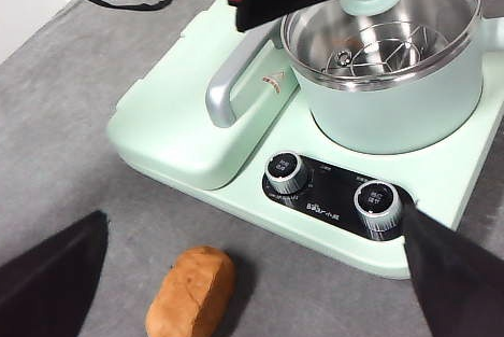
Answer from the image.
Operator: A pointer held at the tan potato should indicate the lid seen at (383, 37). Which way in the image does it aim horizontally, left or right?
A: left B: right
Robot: B
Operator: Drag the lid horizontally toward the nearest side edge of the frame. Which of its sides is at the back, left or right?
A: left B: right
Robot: A
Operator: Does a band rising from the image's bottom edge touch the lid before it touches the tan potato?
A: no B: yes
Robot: A
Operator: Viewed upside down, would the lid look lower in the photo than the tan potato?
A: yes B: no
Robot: A
